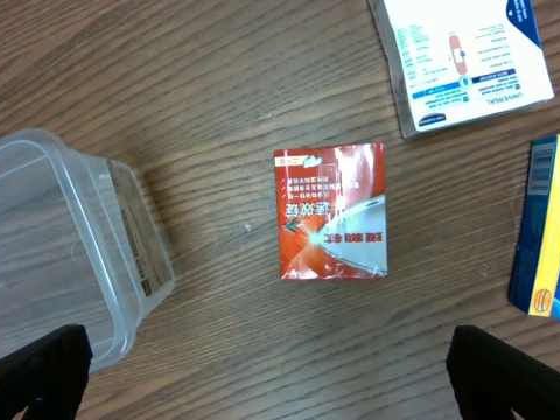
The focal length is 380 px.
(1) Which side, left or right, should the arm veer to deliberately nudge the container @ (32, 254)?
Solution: left
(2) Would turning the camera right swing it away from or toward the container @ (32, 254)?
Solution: away from
